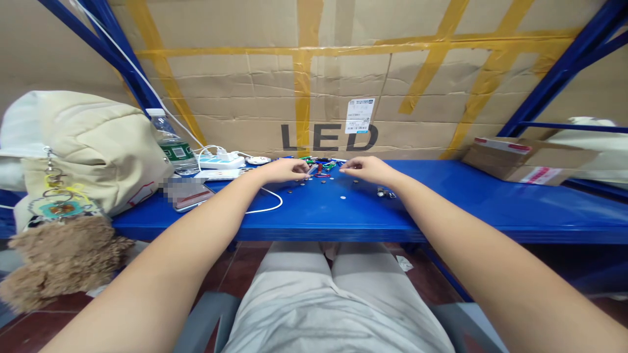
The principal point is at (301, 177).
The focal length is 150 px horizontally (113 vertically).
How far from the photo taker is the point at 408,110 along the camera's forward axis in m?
0.47

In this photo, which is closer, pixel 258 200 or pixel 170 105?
pixel 258 200

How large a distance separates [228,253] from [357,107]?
1.25 m

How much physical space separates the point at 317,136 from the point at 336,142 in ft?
0.23

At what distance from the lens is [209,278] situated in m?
0.86

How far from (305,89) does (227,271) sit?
4.085 ft

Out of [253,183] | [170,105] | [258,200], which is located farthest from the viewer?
[170,105]

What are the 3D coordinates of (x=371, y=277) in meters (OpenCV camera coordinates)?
(0.170, 0.323, 0.375)

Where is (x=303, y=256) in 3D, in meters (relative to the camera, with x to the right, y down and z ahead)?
(0.005, 0.303, 0.447)

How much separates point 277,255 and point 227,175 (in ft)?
1.09

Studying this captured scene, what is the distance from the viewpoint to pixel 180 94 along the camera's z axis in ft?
1.49

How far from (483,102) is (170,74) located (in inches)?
35.19

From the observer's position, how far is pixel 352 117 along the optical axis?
49.4 centimetres

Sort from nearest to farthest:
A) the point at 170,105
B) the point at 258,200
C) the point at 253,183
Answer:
1. the point at 253,183
2. the point at 258,200
3. the point at 170,105

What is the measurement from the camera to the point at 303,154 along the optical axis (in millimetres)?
578

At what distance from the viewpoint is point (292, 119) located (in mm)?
502

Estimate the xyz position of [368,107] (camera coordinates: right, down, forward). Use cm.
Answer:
(20.3, -28.0, 47.1)

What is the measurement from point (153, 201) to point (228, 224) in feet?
0.88

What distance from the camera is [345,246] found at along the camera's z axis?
52.4 cm

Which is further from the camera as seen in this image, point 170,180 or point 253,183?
point 170,180

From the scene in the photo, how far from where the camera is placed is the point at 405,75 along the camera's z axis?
1.346 ft

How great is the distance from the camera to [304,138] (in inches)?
21.28
